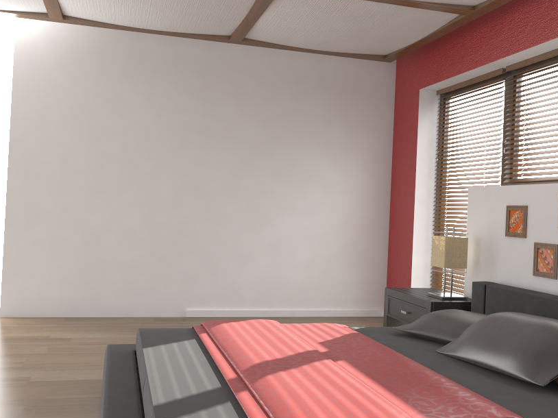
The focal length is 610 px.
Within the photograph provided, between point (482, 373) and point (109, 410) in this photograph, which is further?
point (482, 373)

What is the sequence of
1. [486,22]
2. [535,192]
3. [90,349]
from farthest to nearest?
[486,22] → [90,349] → [535,192]

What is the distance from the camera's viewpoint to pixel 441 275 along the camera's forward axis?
204 inches

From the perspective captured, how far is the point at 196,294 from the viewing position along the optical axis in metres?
5.37

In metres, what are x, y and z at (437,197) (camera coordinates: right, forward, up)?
(1.39, 5.32, 0.10)

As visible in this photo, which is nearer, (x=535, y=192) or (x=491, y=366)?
(x=491, y=366)

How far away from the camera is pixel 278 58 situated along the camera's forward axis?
5.54m

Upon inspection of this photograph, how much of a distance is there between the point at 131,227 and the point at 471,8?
10.5 ft

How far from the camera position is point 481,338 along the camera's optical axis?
2752 mm

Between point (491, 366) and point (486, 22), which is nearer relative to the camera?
point (491, 366)

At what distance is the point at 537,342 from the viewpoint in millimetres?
2495

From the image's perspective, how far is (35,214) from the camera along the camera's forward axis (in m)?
5.02

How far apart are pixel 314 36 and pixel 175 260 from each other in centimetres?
223

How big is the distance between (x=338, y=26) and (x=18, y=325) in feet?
10.8

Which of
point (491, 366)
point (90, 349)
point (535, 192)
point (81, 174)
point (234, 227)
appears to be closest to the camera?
point (491, 366)

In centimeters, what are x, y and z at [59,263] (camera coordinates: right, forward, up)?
(-182, 508, -45)

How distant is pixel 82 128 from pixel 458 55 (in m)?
3.13

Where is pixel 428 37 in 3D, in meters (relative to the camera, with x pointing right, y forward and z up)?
(1.16, 4.67, 1.33)

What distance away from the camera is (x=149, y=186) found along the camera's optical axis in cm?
526

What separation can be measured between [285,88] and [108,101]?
5.14 feet

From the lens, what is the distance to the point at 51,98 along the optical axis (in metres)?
5.05

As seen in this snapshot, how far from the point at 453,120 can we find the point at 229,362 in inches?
138

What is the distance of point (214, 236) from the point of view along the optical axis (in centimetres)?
541
